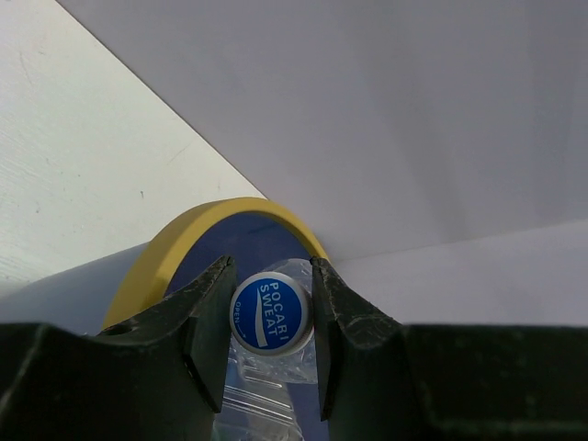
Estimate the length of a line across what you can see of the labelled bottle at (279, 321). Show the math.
True size ≈ 2.8 cm
Endpoints: (231, 324), (311, 320)
Apparent size = √((311 − 231)² + (324 − 320)²) = 80 px
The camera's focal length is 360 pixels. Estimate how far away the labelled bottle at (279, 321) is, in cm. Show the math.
Distance from the camera = focal length × true size ÷ apparent size = 360 × 2.8 ÷ 80 = 12.6 cm
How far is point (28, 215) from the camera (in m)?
0.37
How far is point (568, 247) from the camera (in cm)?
77.7
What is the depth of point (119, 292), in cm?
14.5
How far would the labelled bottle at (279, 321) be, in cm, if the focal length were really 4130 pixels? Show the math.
Distance from the camera = focal length × true size ÷ apparent size = 4130 × 2.8 ÷ 80 = 144.6 cm
